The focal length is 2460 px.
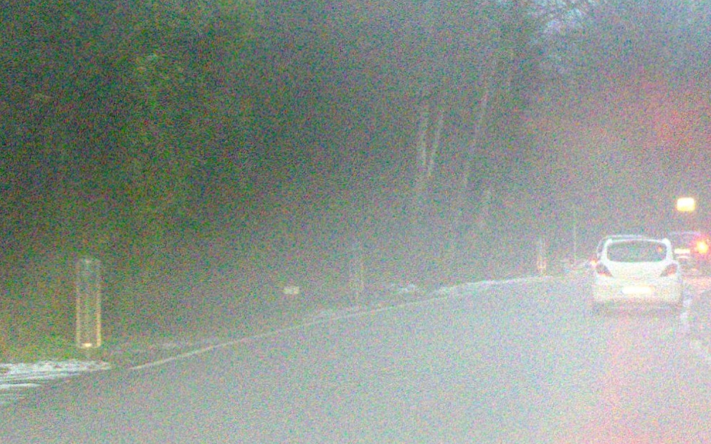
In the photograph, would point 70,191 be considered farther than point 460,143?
No

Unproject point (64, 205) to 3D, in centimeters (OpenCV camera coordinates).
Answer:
(-372, -20, 3151)

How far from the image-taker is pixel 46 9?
27.3m

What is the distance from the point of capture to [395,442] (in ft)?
57.8

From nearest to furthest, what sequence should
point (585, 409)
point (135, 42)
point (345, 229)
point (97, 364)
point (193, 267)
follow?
point (585, 409) → point (97, 364) → point (135, 42) → point (193, 267) → point (345, 229)

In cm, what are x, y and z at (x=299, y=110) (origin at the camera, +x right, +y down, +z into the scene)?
(-115, -227, 5066)

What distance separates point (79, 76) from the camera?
3098 centimetres

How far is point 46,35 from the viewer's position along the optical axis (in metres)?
29.2

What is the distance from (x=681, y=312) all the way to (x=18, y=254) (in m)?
18.7

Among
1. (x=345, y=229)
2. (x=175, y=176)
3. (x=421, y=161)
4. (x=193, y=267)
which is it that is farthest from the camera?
(x=421, y=161)

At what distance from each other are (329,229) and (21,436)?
4367 cm

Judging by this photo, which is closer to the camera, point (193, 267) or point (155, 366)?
point (155, 366)

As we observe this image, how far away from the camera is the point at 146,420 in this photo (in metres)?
20.0

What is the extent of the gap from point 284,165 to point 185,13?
616 inches

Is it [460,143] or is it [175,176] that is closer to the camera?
[175,176]

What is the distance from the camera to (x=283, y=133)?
50.1 m

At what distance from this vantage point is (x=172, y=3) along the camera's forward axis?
113ft

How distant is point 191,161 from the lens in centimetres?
3754

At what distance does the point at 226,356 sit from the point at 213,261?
1575 cm

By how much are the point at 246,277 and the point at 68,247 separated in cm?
1829

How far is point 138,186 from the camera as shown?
1376 inches

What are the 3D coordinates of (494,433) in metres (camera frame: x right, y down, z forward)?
(1.06, 1.61, 18.75)

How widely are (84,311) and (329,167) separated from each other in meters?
29.7
